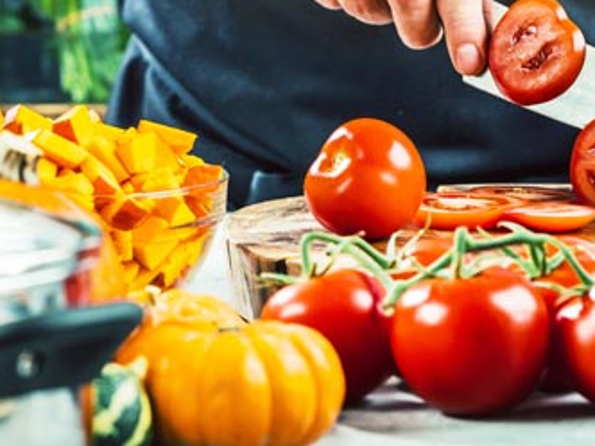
Question: Would you mind estimating how wide the whole red tomato at pixel (x=472, y=341) is (m)? Number only.
Answer: 0.067

